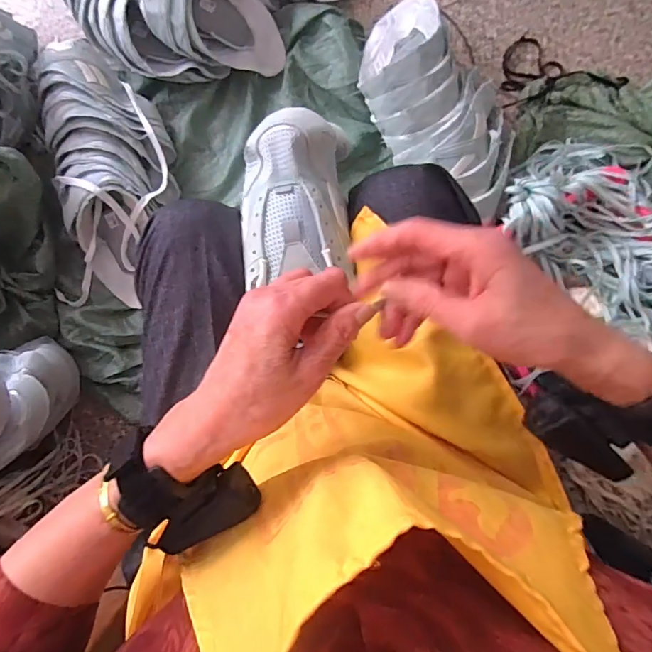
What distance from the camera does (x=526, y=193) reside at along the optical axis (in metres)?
0.697

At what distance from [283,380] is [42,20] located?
3.474 ft

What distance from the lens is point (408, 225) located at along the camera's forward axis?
296 millimetres

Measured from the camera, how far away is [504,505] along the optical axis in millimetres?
302

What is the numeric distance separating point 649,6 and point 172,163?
0.914 metres

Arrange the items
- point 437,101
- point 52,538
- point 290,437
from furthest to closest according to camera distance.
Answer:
point 437,101 → point 290,437 → point 52,538

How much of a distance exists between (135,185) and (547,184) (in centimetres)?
64.9

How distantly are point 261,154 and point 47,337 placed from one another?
2.077ft

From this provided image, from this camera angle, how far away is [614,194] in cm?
70.9

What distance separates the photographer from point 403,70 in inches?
26.62

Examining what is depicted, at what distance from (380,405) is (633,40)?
34.51 inches

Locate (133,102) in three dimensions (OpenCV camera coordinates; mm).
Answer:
(-353, -408, 749)

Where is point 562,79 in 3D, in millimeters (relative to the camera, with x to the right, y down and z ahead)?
(411, -439, 808)

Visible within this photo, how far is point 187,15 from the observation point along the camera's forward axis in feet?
2.238

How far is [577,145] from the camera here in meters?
0.793

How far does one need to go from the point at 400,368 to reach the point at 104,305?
635 mm

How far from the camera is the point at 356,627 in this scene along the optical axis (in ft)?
0.729

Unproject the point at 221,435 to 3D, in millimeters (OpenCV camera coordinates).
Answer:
(-62, 61, 260)

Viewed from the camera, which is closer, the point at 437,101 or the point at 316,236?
the point at 316,236

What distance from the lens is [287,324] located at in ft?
0.863

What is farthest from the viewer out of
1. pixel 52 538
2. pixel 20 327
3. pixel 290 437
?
pixel 20 327

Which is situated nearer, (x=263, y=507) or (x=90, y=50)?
(x=263, y=507)

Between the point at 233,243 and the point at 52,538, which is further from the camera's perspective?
the point at 233,243
